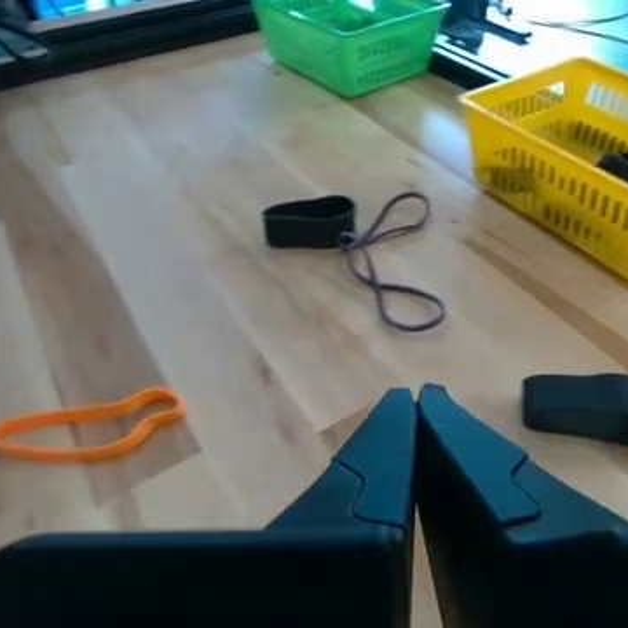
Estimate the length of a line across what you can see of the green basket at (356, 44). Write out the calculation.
Actual size: about 14.7 cm
Opposite edges: (269, 48), (431, 48)
Apparent size = 431 - 269 = 162 px
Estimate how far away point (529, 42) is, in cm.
280.6
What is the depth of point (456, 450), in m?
0.077
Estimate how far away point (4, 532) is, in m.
0.208
